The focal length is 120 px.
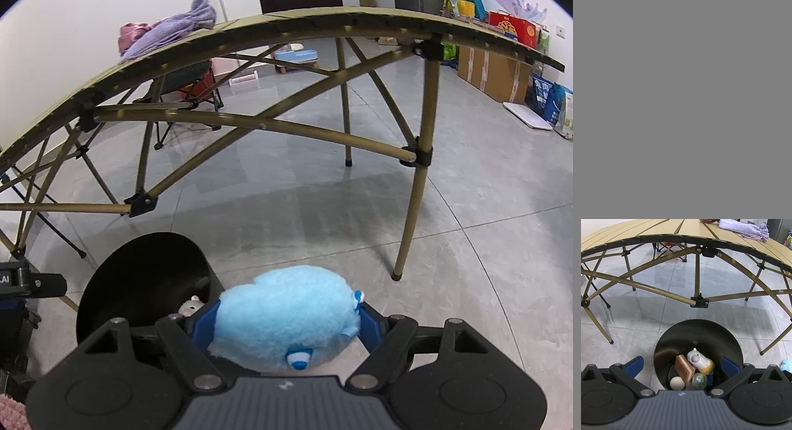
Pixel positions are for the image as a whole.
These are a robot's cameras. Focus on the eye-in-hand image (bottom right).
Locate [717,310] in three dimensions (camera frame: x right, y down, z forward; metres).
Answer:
(0.192, -0.088, 0.721)

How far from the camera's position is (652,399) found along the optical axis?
2.05 inches

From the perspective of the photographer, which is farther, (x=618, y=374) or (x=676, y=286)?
(x=676, y=286)

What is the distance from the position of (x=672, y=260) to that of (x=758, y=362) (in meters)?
1.118

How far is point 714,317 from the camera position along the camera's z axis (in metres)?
0.686

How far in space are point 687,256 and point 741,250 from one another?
119.1 cm

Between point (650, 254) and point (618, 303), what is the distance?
79.2cm

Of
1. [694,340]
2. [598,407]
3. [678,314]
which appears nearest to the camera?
[598,407]

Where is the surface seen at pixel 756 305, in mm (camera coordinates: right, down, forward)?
(517, -145, 786)

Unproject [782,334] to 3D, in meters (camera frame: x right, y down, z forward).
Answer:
(0.419, 0.042, 0.404)

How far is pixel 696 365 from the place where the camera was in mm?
408

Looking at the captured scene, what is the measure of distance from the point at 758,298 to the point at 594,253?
102.3 centimetres

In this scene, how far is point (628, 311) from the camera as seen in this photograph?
2.211ft

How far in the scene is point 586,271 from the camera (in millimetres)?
207

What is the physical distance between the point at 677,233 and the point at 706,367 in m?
0.403

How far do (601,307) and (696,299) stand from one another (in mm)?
719

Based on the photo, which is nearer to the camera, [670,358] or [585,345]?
[670,358]

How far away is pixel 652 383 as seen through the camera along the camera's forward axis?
45.9 cm

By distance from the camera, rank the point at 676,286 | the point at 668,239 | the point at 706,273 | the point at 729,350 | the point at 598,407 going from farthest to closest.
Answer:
the point at 706,273
the point at 676,286
the point at 729,350
the point at 668,239
the point at 598,407

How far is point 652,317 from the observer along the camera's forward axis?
0.655 metres

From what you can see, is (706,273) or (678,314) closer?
(678,314)

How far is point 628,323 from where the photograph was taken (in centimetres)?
62.3

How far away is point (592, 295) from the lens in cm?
29.0
